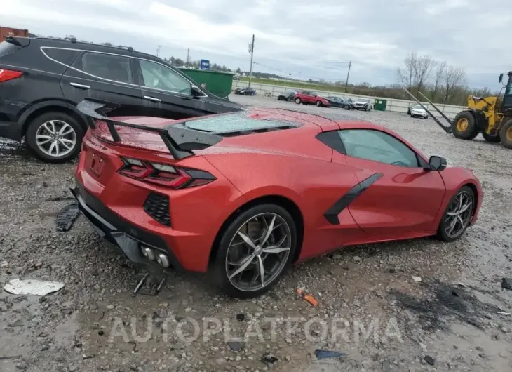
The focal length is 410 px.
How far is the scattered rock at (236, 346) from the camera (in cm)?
266.0
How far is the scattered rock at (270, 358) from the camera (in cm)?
256.9
